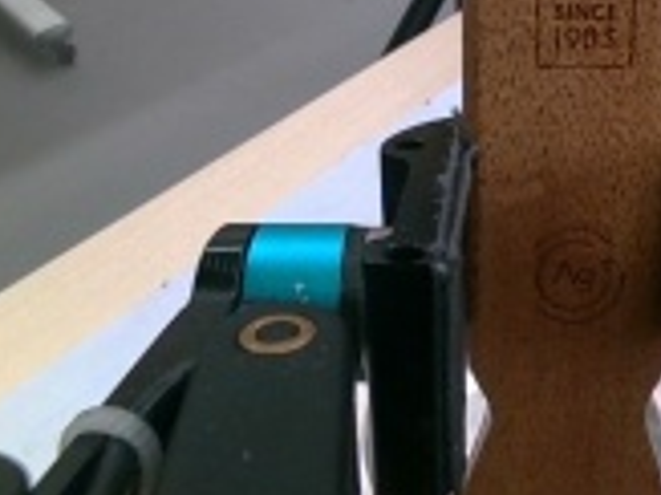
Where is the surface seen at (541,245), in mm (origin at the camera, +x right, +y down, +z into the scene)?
(21, 0, 86)

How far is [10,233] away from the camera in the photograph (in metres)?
1.445

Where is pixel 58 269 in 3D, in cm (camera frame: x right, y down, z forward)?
(-13.6, 1.0, 48.7)

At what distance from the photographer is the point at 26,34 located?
1.756 meters

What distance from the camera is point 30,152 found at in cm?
158.2

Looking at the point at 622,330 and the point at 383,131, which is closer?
the point at 622,330

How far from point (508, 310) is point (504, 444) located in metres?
0.016

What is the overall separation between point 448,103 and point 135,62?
1.307 metres

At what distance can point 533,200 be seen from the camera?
0.085 meters

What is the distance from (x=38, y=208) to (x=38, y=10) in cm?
50.6

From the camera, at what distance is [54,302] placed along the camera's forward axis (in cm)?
47.0

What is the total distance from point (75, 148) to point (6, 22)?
1.559ft

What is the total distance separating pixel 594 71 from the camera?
0.080m

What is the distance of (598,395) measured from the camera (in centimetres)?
9.0

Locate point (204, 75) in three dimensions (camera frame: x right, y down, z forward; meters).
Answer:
(-0.232, -0.330, 1.717)

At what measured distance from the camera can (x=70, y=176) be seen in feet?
5.014

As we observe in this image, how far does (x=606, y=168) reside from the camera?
0.083 metres

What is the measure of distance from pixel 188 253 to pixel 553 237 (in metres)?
0.410
